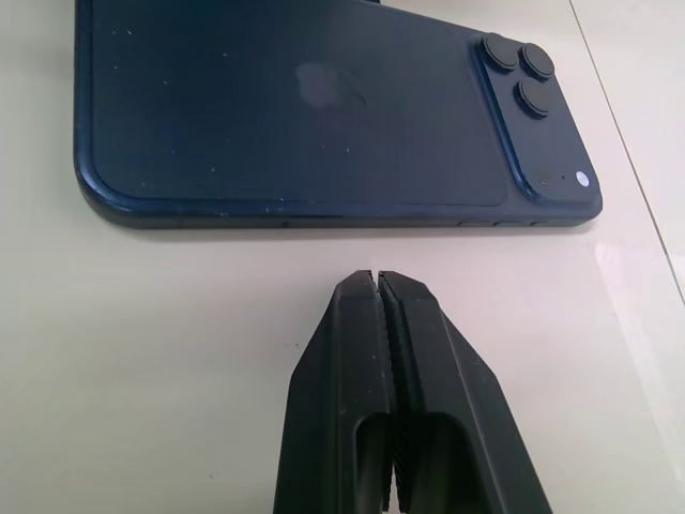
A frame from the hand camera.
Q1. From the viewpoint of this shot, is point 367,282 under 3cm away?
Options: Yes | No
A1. No

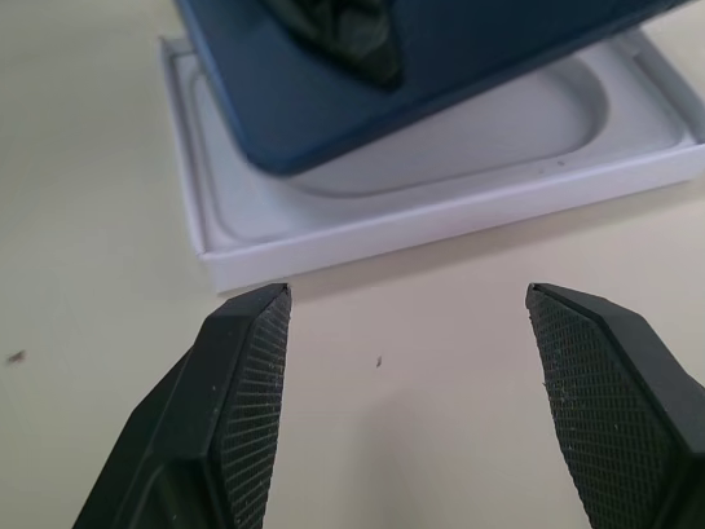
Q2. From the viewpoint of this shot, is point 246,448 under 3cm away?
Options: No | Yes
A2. No

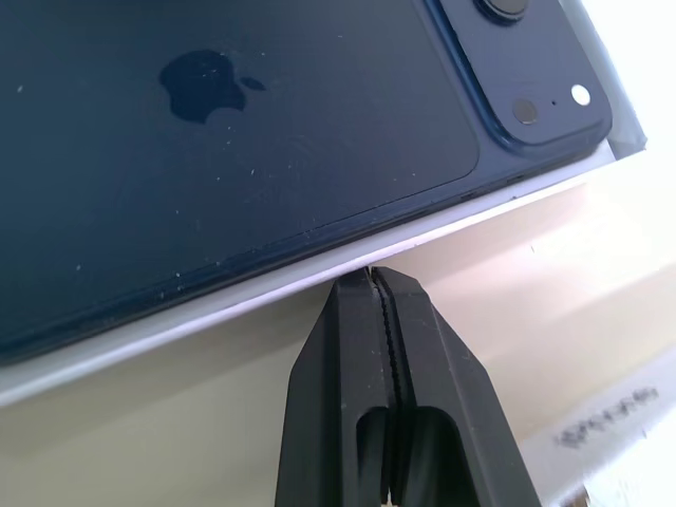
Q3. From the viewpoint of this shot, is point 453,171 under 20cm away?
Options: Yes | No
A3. Yes

